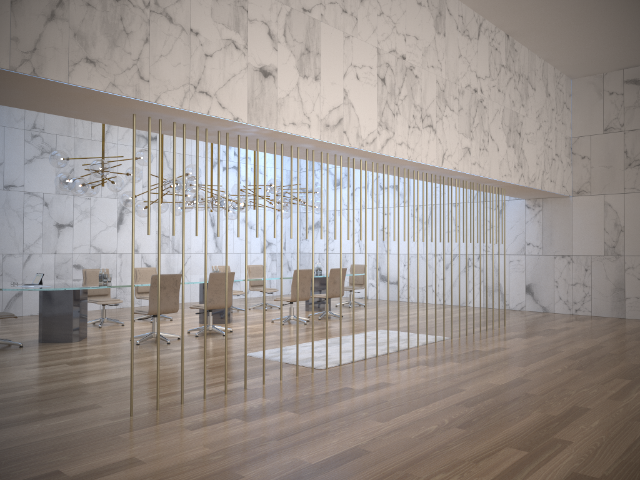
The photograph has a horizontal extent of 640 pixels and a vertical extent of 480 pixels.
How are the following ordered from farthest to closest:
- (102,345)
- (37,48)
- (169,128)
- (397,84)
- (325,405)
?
(102,345), (397,84), (169,128), (325,405), (37,48)

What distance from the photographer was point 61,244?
38.4 ft

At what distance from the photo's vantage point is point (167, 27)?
175 inches

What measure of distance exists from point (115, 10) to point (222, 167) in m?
10.8

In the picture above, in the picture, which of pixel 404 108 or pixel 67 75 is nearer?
pixel 67 75

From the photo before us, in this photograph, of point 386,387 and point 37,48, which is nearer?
point 37,48

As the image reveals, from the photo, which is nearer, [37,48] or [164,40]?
[37,48]

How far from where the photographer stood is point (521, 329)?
945 centimetres

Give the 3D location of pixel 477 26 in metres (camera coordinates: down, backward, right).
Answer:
(-3.28, -8.53, 2.42)

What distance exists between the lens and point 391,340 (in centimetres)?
821

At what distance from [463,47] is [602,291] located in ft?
20.3

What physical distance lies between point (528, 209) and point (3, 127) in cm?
1107

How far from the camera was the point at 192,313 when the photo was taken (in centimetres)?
1170

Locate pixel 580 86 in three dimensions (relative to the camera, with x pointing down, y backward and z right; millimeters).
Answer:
(-3231, -11670, 5494)

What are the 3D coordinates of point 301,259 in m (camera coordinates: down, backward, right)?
(0.59, -17.03, -0.57)

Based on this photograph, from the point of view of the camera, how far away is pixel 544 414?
14.9ft

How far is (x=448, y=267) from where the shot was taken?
13677 millimetres

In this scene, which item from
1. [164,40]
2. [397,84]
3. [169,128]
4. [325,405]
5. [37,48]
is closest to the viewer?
[37,48]

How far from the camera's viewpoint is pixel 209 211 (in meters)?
14.5

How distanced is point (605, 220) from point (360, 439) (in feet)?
30.8

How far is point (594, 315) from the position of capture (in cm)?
1142

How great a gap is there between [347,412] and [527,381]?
2.20 metres

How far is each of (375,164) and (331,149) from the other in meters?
1.30
